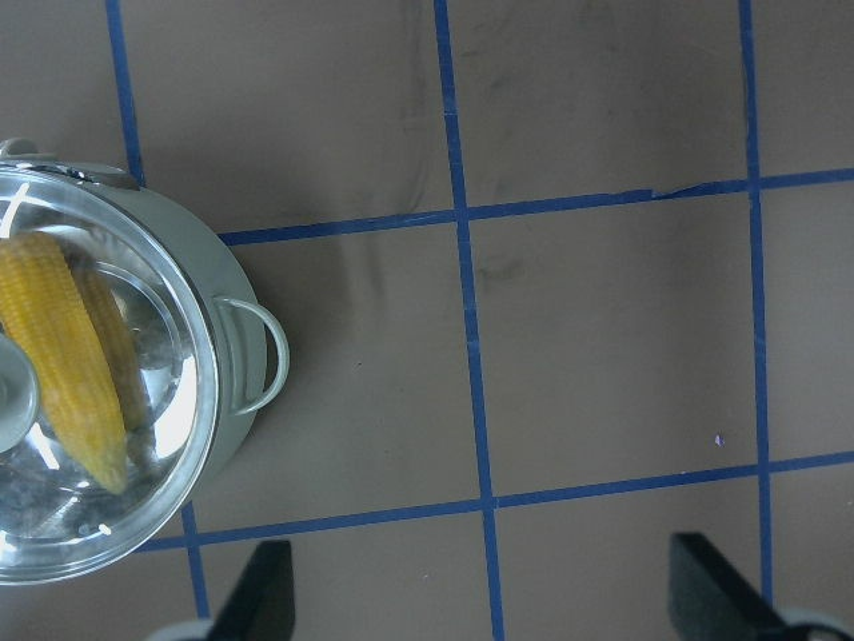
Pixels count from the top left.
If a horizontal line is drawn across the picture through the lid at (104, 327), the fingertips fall below it.
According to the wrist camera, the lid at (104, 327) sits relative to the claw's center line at 2.9 centimeters up.
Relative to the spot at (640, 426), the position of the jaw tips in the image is lower.
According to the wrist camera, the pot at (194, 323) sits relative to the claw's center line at 3.9 centimeters up.
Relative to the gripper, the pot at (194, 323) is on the left.
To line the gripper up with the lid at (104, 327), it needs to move 23.4 centimeters to the left.
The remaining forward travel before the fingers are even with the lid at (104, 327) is 26.3 centimeters.
